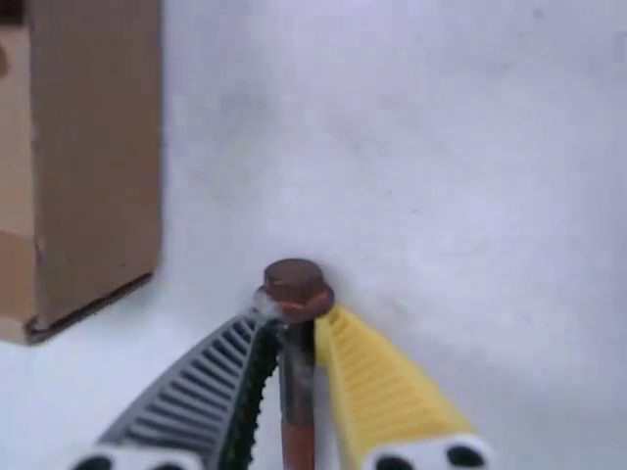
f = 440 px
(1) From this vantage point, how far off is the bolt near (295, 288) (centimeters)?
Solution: Roughly 11 cm from the viewpoint.
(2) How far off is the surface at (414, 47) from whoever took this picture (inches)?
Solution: Looks like 4 in.
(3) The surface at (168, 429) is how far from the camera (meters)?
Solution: 0.08 m from the camera.
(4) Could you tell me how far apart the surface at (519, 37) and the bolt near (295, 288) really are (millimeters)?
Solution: 74 mm or so.
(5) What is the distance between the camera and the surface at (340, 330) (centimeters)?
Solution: It's about 11 cm away.
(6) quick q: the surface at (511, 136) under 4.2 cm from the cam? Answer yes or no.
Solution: no
